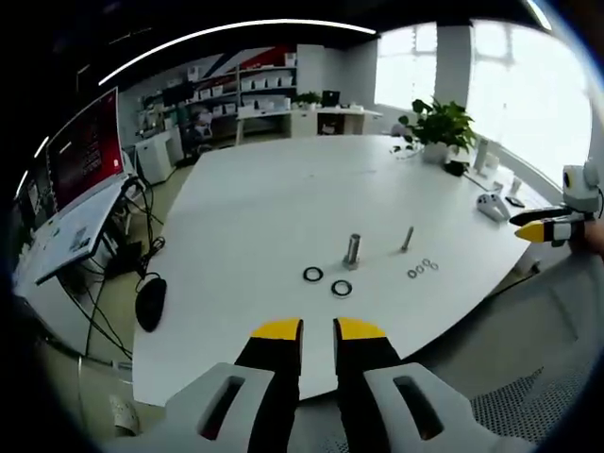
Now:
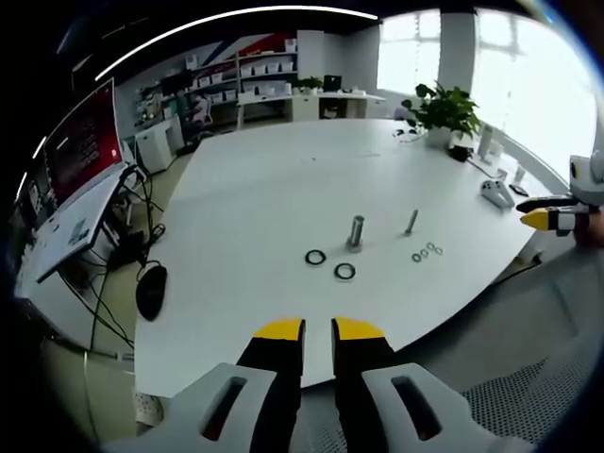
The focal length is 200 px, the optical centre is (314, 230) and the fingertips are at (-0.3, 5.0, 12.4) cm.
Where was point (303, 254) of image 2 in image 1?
[300, 271]
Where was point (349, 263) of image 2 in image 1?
[346, 280]
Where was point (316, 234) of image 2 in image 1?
[313, 251]
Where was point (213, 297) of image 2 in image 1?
[212, 311]
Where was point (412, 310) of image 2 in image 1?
[409, 325]
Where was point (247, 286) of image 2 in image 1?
[245, 300]
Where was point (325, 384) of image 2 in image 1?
[325, 396]
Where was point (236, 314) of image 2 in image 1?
[234, 327]
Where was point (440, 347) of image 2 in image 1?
[437, 360]
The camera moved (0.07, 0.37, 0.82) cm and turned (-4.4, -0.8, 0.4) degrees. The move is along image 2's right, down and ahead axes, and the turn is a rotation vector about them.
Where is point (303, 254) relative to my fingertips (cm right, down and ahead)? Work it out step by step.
Same point in image 1: (300, 271)
Lens distortion: small
Without the rotation = (300, 271) rotated by (4.4, 0.8, -0.4) degrees = (303, 255)
Shift in y = 255 - 254 = 1 px, too small to triangulate
Depth by eye ≈ 35.2 cm
Right of the camera = (x - centre x) * depth / focal length = (303 - 314) * 35.2 / 200 = -1.9 cm
Down from the camera = (y - centre y) * depth / focal length = (254 - 230) * 35.2 / 200 = 4.2 cm
From the fingertips = (right, down, depth) - fingertips = (-1.9, 4.2, 35.2) - (-0.3, 5.0, 12.4) = (-1.6, -0.8, 22.8) cm
Between the fingers? no
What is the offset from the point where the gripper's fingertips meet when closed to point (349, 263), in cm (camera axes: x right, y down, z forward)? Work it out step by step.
Same point in image 1: (346, 280)
Lens distortion: small
Without the rotation = (346, 280) rotated by (4.4, 0.8, -0.4) degrees = (349, 264)
Shift in y = 264 - 263 = 1 px, too small to triangulate
Depth by eye ≈ 33.6 cm
Right of the camera ≈ 6.0 cm
Down from the camera ≈ 5.7 cm
From the fingertips = (right, down, depth) - fingertips = (6.0, 5.7, 33.6) - (-0.3, 5.0, 12.4) = (6.3, 0.7, 21.2) cm
Between the fingers? no
